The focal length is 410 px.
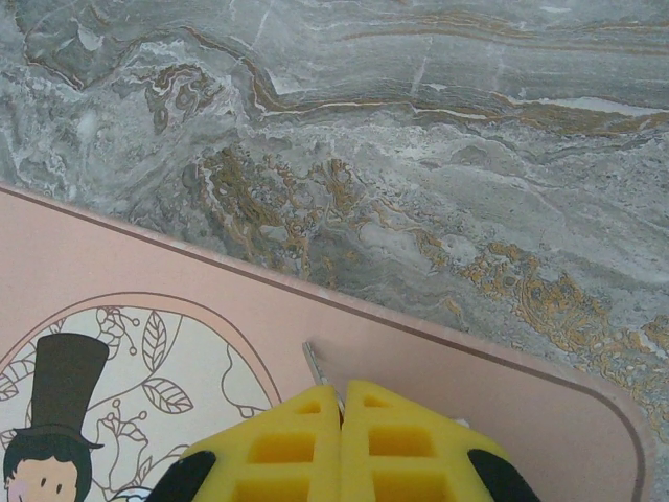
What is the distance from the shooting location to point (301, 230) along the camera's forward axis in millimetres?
213

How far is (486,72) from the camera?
8.23 inches

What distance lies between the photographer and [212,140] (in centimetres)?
23.9

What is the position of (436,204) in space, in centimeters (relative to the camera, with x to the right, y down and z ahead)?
(4.9, -2.3, 19.9)

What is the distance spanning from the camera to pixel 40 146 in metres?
0.27

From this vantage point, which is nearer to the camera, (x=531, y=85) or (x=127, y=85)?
(x=531, y=85)

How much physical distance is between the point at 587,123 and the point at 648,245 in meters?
0.06

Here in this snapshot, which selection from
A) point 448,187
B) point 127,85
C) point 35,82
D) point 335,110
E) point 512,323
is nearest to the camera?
point 512,323

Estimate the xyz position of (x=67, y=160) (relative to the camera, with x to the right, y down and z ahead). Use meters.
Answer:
(-0.175, -0.059, 0.263)

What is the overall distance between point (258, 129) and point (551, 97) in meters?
0.15

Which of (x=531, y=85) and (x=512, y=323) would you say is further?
(x=531, y=85)

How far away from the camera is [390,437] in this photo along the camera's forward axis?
2.85 inches

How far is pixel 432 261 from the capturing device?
19.3 cm

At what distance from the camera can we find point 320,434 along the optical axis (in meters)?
0.07

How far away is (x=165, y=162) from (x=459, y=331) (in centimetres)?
19.1

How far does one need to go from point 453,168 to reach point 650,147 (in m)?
0.09

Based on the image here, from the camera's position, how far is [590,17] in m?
0.20
